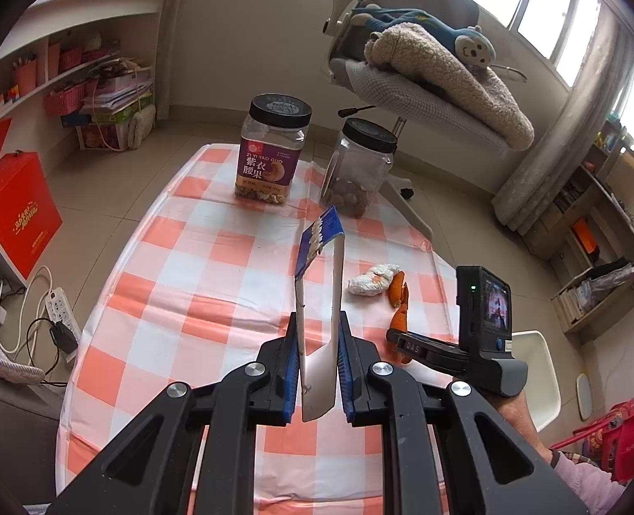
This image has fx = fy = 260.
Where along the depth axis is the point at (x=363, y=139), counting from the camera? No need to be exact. 14 inches
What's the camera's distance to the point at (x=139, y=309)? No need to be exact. 10 inches
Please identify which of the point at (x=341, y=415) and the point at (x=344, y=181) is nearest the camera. The point at (x=341, y=415)
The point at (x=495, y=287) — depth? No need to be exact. 8 inches
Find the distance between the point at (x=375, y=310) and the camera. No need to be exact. 14 inches
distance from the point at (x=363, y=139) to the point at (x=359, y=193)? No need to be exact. 4 inches
